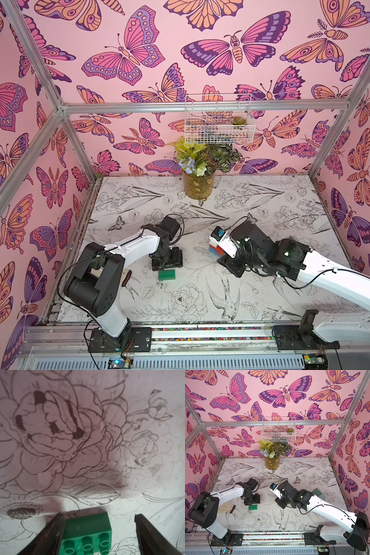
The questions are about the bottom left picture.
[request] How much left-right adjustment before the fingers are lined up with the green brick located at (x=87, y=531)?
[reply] Left: 0.5 in
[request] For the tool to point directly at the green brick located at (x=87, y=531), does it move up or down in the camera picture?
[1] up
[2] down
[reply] [2]
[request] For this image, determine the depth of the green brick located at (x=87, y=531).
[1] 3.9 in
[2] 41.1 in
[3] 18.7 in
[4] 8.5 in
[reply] [1]
